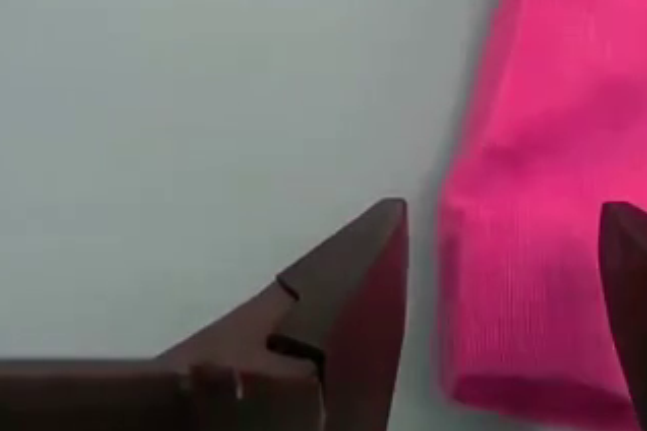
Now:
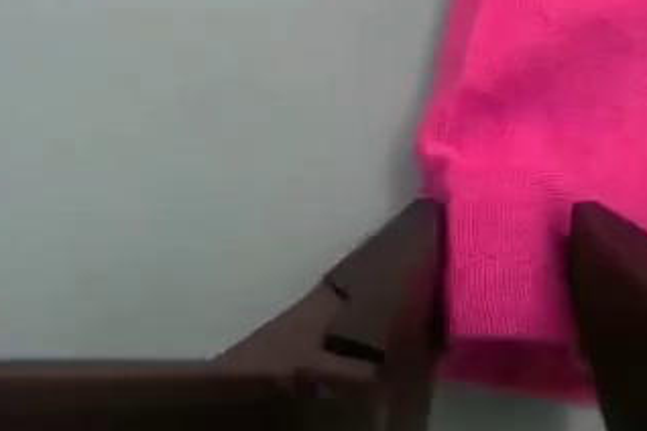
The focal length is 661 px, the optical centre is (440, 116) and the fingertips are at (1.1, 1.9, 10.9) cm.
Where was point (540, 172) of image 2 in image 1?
[558, 222]
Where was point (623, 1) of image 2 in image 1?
[638, 64]
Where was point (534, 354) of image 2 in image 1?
[544, 387]
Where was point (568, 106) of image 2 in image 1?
[584, 163]
